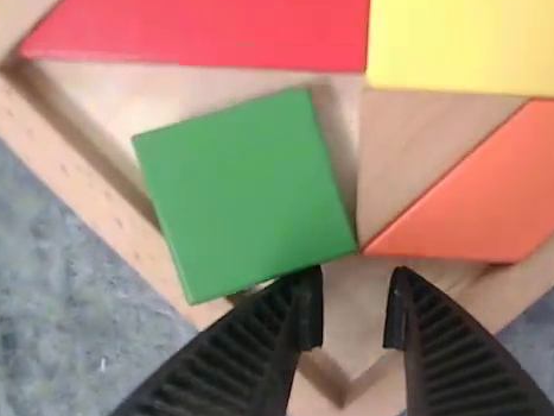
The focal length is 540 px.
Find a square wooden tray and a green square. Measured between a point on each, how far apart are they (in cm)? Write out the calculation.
Square wooden tray: pixel (89, 193), depth ~ 12.5 cm
Green square: pixel (244, 193), depth ~ 11.9 cm
Difference in the image plane ~ 3.7 cm
Depth difference = 12.5 - 11.9 = 0.6 cm
Distance = sqrt(difference in the image plane**2 + depth difference**2) = sqrt(3.7**2 + 0.6**2) = 3.7 cm
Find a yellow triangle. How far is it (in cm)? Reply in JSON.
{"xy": [504, 8], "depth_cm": 11.8}
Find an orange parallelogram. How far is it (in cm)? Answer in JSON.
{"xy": [529, 181], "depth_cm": 12.4}
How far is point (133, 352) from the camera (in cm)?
13.5
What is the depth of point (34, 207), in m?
0.13
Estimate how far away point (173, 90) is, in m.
0.12
